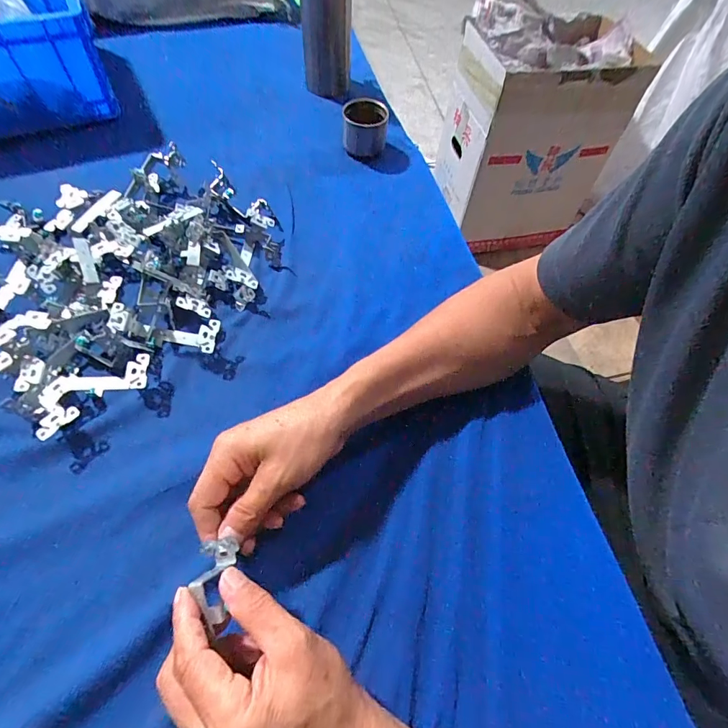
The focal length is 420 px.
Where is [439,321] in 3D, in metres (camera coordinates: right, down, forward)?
(0.069, -0.039, 0.379)

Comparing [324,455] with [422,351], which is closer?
[324,455]

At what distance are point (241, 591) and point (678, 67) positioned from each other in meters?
1.583

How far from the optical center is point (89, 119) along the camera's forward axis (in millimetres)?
569

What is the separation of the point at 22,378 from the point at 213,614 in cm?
26.7

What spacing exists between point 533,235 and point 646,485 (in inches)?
44.41

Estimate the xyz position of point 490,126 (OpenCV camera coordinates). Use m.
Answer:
(0.298, -0.558, 0.976)

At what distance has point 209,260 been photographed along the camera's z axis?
0.460 meters

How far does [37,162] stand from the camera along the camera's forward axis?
559 millimetres

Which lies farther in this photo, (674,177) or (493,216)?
(493,216)

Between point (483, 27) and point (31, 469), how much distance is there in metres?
1.317

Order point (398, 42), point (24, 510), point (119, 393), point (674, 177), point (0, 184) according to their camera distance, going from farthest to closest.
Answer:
point (398, 42) → point (0, 184) → point (119, 393) → point (24, 510) → point (674, 177)

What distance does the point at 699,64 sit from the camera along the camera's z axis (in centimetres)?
112.5

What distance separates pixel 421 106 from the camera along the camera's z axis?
1.766 meters

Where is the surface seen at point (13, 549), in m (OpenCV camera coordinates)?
(-0.272, 0.144, 0.322)

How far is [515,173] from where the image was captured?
3.602 feet

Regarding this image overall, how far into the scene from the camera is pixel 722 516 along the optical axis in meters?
0.238

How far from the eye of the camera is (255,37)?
2.376 feet

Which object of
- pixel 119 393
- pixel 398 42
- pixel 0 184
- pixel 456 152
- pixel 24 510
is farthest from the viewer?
pixel 398 42

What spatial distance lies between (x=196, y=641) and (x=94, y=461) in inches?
7.78

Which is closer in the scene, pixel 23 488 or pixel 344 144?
pixel 23 488

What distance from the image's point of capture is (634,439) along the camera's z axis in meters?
0.344

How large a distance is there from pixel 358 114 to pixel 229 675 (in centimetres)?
62.6
